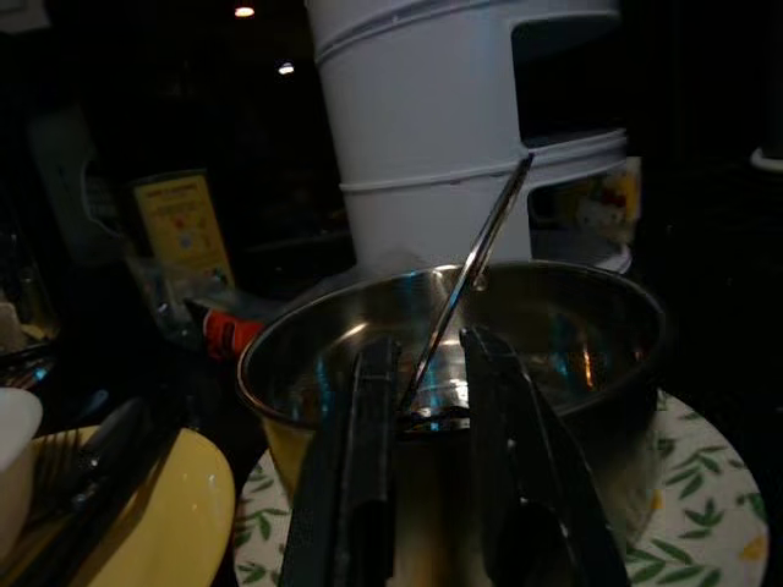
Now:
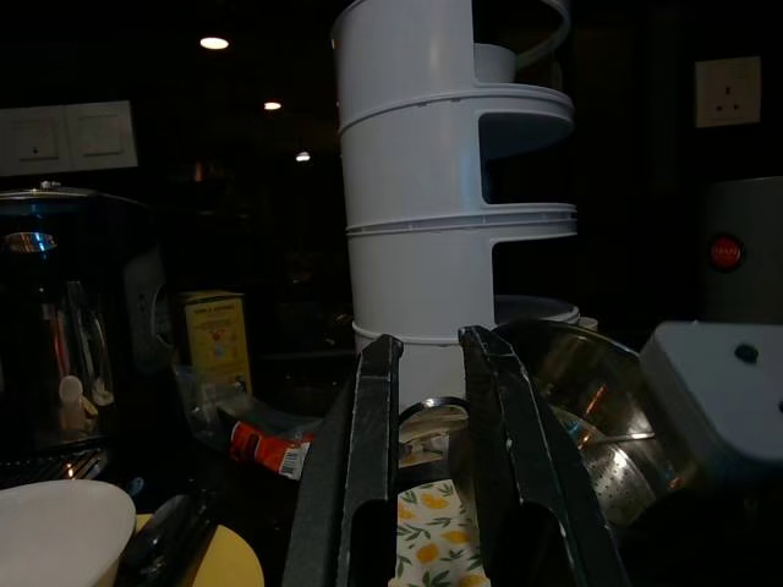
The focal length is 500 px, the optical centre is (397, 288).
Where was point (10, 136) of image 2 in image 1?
out of view
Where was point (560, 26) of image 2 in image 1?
out of view
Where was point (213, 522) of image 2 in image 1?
[175, 426]
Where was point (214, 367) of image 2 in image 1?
[184, 260]
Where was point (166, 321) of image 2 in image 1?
[108, 203]
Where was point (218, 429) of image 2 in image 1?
[192, 326]
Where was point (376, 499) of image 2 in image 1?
on the gripper
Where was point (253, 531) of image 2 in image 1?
[232, 433]
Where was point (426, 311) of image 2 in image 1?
[429, 138]
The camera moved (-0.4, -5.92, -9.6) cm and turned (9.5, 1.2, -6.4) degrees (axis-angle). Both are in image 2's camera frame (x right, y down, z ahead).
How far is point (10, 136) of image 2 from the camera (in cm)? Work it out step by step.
Match in image 1: out of view, so can't triangulate
Estimated depth ≈ 60.3 cm
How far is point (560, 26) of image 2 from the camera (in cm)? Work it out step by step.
Match in image 1: out of view, so can't triangulate
Estimated depth ≈ 47.3 cm
